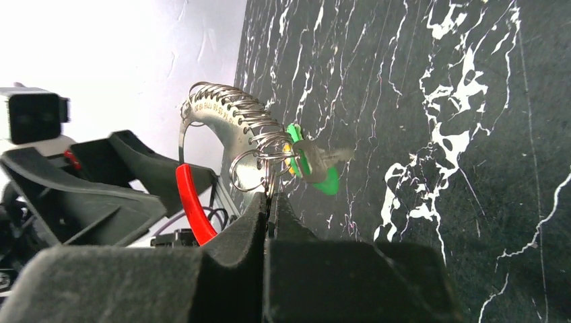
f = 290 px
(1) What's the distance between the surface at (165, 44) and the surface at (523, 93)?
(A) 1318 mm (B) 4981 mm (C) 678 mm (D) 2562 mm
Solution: C
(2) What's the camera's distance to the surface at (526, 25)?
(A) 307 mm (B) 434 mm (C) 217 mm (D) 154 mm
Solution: D
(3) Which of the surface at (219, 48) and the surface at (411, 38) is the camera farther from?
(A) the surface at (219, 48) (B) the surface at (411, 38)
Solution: A
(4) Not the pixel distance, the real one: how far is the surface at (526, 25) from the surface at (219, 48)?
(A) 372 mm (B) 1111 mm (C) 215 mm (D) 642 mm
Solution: D
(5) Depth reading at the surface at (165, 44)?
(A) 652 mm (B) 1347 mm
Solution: A
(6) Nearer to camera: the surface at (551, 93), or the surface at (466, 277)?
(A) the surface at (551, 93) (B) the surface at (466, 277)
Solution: A
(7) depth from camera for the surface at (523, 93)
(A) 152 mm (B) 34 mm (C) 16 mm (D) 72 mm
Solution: A
